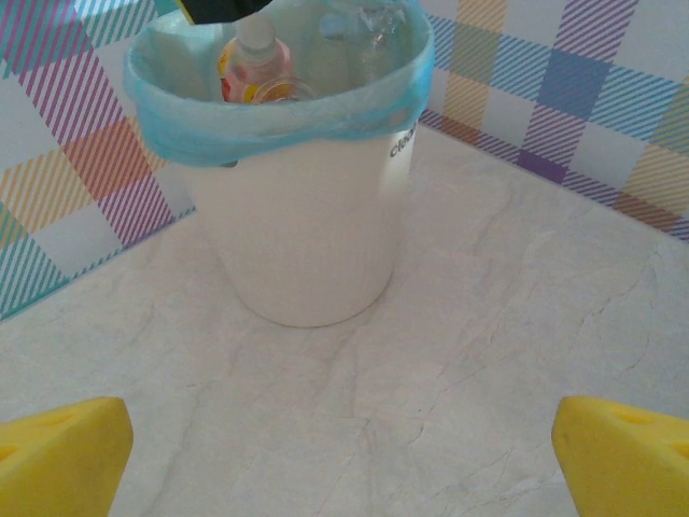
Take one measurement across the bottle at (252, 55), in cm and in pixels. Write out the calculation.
Actual size ~ 6.0 cm
Edge pixels: (220, 78), (277, 39)
Apparent size = sqrt((277 - 220)**2 + (78 - 39)**2) = 69 px
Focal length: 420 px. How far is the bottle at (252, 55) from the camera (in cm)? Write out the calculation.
Depth = focal length * actual size / apparent size = 420 * 6.0 / 69 = 36.5 cm
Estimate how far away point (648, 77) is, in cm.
56.1
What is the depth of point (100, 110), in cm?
52.4
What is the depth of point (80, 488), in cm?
7.7
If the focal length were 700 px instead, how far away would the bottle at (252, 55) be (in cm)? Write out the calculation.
Depth = focal length * actual size / apparent size = 700 * 6.0 / 69 = 60.9 cm
